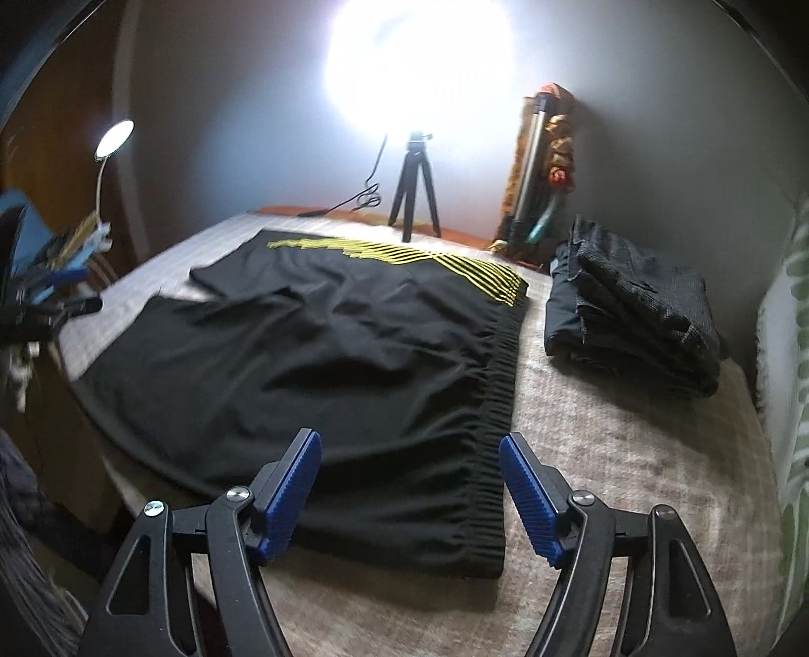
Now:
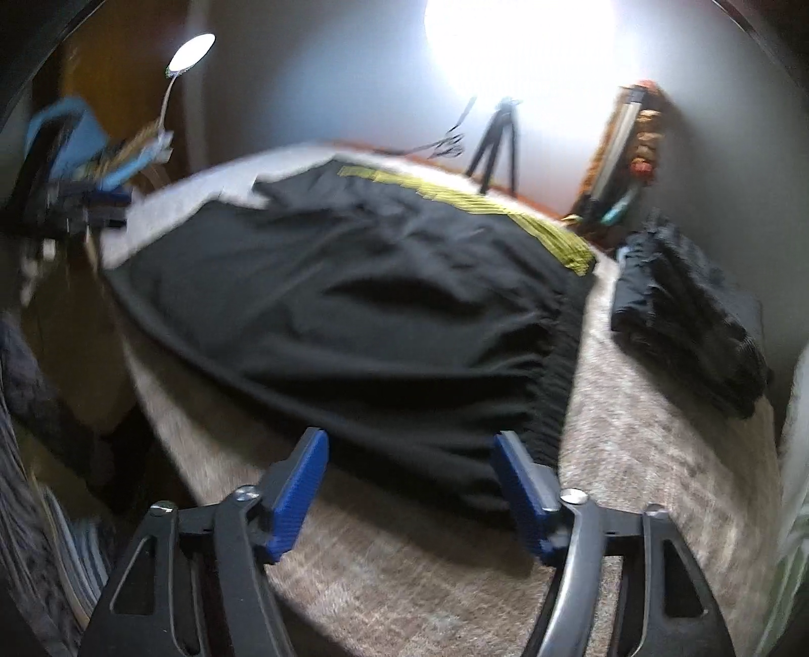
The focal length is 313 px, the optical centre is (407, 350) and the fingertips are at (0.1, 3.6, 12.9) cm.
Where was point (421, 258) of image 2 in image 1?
[348, 333]
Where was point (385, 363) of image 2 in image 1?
[327, 448]
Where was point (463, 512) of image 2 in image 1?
[418, 569]
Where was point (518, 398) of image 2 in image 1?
[455, 455]
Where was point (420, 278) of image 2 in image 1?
[349, 355]
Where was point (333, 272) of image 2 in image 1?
[270, 363]
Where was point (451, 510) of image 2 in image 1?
[407, 569]
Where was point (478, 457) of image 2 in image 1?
[423, 518]
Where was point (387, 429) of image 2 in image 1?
[339, 508]
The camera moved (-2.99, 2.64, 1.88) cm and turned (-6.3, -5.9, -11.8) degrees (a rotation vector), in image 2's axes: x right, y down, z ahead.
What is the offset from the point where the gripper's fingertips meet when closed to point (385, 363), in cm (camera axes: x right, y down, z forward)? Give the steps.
Same point in image 1: (327, 448)
Lens distortion: too large to triangulate
Depth ~ 19.5 cm
Right of the camera = (x - centre x) * depth / focal length = (385 - 407) * 19.5 / 313 = -1.4 cm
Down from the camera = (y - centre y) * depth / focal length = (363 - 350) * 19.5 / 313 = 0.8 cm
From the fingertips = (right, down, depth) - fingertips = (-1.4, 0.8, 19.5) - (0.1, 3.6, 12.9) = (-1.5, -2.8, 6.6) cm
Would closing now pinch that exact spot? no
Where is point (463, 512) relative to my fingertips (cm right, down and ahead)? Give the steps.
Same point in image 1: (418, 569)
Lens distortion: too large to triangulate
Depth ~ 13.4 cm
Right of the camera ~ 2.7 cm
Down from the camera ~ 7.8 cm
From the fingertips = (right, down, depth) - fingertips = (2.7, 7.8, 13.4) - (0.1, 3.6, 12.9) = (2.6, 4.2, 0.5) cm
Would closing now pinch that exact spot? no
